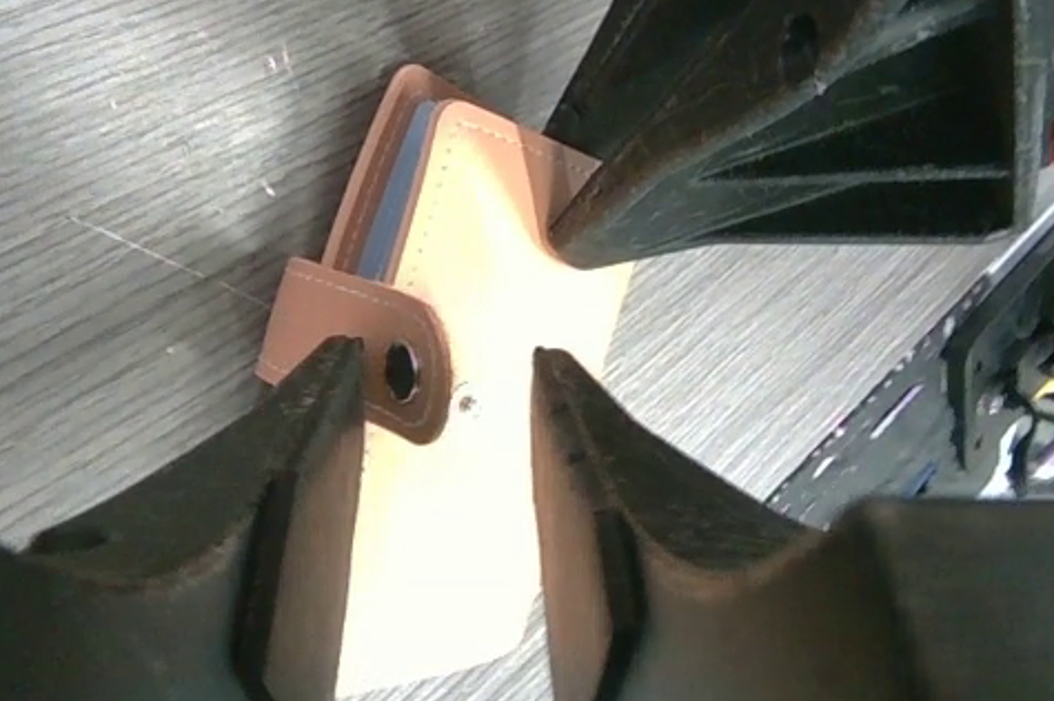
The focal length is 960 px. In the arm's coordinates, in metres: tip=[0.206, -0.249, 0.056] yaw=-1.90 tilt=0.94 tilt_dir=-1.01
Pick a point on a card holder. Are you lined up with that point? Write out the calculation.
Card holder: at (482, 298)
Spot straight below the gripper: (436, 355)
Gap right in the image ≈ 0.023 m
Gap up in the image ≈ 0.003 m
Image right, in the arm's axes = (cos(yaw), sin(yaw)) = (cos(-1.90), sin(-1.90)) = (-0.323, -0.946)
Image up, in the arm's axes = (-sin(yaw), cos(yaw)) = (0.946, -0.323)
Move = gap right × image right + gap up × image up = 0.023 × (-0.323, -0.946) + 0.003 × (0.946, -0.323) = (-0.005, -0.023) m
Target = tip + move = (0.206, -0.249) + (-0.005, -0.023) = (0.201, -0.272) m
Length of the move = √((-0.005)² + (-0.023)²) = 0.024 m
Lined up (within 0.02 m)? 0.024 ≥ 0.02, so no
